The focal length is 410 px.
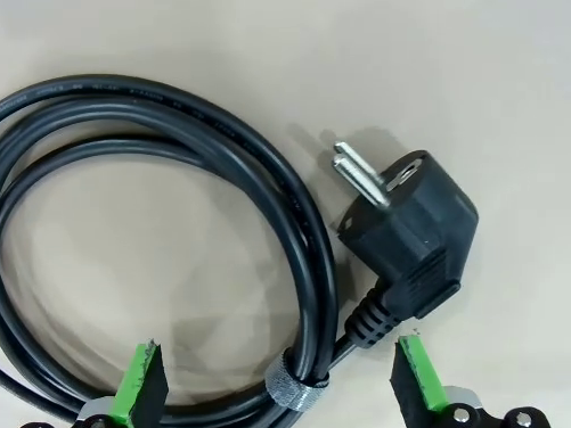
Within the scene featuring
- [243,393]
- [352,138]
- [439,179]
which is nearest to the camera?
[439,179]

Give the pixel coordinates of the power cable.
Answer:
(316, 250)

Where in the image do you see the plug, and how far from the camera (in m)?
(417, 228), 0.106 m

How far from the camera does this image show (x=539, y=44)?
0.118 meters

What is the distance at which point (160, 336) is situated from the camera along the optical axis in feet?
0.483

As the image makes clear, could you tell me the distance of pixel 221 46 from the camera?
0.386ft

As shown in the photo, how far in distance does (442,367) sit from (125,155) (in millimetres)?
147

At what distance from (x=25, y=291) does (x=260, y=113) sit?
116mm

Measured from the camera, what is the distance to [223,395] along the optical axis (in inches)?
6.17

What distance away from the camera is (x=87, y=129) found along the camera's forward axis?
0.123 m

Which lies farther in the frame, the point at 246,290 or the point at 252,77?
the point at 246,290

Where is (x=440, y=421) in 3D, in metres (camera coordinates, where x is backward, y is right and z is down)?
(-0.089, 0.039, 0.051)

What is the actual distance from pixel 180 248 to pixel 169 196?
0.019 meters

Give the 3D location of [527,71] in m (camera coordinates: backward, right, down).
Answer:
(-0.121, 0.084, -0.051)

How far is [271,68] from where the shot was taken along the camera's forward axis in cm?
12.0

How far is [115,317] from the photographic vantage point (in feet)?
0.475

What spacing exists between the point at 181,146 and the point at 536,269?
14.0cm

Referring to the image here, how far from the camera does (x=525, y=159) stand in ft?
0.428

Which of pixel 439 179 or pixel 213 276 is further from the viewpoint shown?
pixel 213 276
